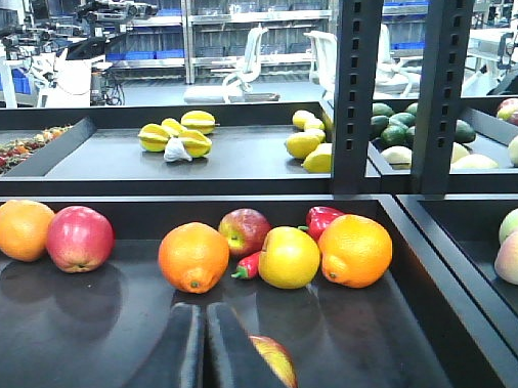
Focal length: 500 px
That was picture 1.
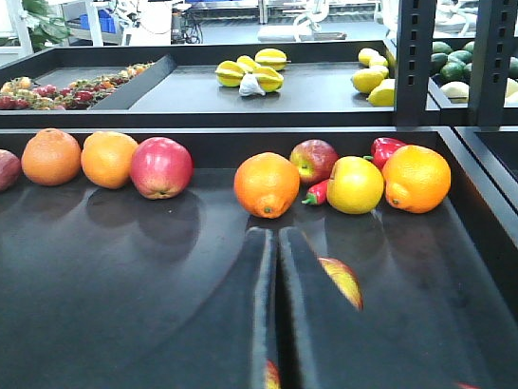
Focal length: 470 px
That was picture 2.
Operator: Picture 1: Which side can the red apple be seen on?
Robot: left
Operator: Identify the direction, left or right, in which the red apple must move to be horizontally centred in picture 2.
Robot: right
